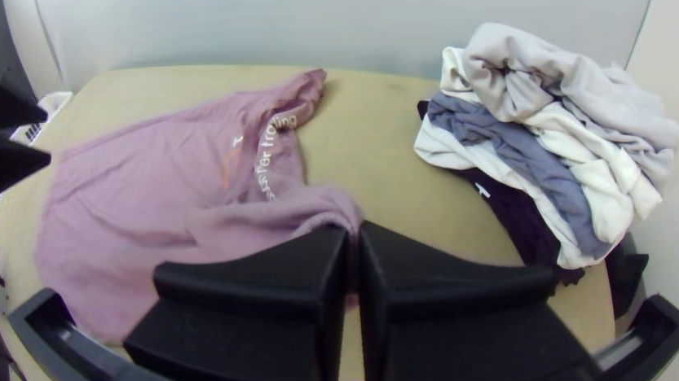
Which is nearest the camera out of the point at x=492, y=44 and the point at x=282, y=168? It looks like the point at x=492, y=44 is nearer.
